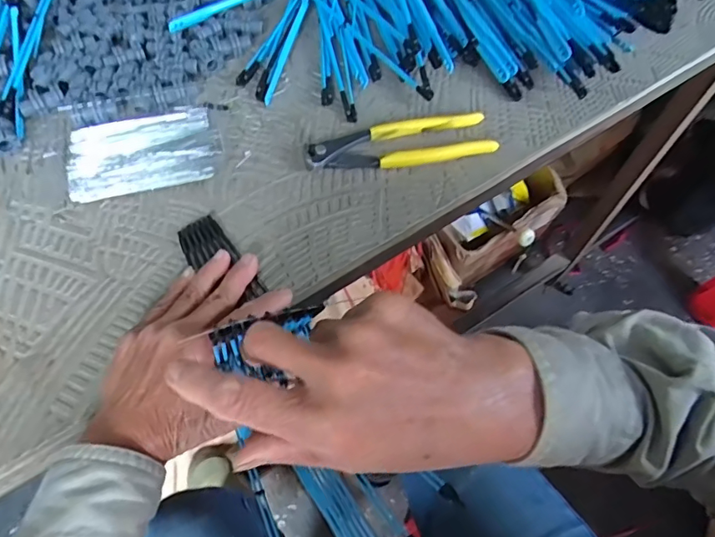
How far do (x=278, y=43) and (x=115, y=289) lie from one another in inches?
11.32

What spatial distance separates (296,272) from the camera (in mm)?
390

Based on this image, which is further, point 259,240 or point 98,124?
point 98,124

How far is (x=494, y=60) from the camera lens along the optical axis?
48.9 cm

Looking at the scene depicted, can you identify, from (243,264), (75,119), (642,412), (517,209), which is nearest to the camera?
(642,412)

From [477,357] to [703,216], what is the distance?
1.067m

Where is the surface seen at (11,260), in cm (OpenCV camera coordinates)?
(-26.5, -0.7, 38.1)

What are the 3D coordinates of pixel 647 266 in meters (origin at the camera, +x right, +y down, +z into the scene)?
(0.672, -0.005, 1.219)

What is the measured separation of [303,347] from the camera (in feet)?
0.715

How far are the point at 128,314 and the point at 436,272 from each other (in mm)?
779

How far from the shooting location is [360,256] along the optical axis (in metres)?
0.400

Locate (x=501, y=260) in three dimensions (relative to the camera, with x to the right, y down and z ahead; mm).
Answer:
(325, -20, 1176)

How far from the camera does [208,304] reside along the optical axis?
1.131ft

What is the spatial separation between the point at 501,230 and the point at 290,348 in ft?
3.024

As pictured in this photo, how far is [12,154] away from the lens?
0.425m

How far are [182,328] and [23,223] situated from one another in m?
0.187

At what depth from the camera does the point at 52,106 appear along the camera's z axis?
1.439ft

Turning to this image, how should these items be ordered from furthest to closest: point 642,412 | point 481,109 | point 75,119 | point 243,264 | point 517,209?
point 517,209 > point 481,109 > point 75,119 > point 243,264 > point 642,412

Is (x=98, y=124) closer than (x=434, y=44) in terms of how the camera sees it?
Yes

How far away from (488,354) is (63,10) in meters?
0.536

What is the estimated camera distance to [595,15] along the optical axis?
1.577ft

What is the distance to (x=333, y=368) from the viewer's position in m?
0.210

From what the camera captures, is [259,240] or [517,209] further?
[517,209]
